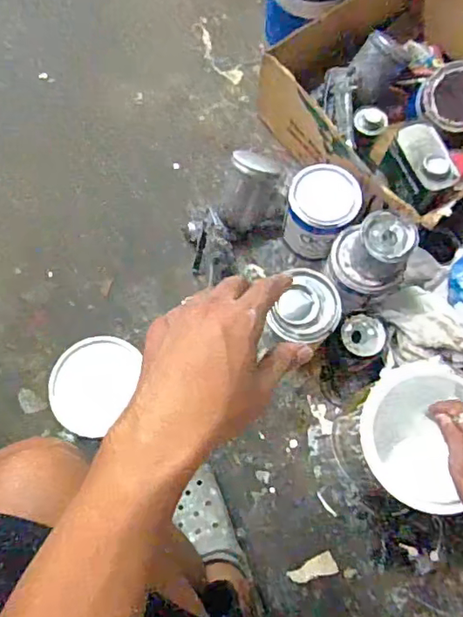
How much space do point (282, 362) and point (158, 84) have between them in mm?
792

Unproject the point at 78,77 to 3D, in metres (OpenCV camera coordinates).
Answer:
(-0.296, -0.450, 1.031)

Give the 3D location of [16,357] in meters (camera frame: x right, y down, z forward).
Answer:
(-0.338, 0.076, 0.854)

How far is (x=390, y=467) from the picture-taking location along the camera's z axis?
65.8cm

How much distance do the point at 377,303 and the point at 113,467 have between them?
0.61m

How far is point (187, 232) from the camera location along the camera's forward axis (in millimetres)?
899

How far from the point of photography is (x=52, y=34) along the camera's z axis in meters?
1.05

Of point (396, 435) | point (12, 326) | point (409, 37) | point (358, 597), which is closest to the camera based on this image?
point (396, 435)

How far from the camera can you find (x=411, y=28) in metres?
0.98

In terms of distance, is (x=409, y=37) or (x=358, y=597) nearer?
(x=358, y=597)

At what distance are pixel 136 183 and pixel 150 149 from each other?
0.251ft

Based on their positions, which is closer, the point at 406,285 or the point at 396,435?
the point at 396,435

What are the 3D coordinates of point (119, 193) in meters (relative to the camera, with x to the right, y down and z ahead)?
(-0.197, -0.201, 0.941)

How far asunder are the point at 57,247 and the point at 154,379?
62.6 cm

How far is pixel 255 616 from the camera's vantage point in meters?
0.71

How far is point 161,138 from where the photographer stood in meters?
0.98

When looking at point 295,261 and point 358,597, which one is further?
point 295,261

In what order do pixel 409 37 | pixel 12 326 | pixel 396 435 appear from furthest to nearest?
1. pixel 409 37
2. pixel 12 326
3. pixel 396 435

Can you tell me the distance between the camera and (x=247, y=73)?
1019 mm

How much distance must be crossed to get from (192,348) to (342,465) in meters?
0.54

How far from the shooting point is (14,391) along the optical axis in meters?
0.84

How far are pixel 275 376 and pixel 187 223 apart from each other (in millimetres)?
540

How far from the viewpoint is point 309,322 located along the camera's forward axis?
75.0 centimetres
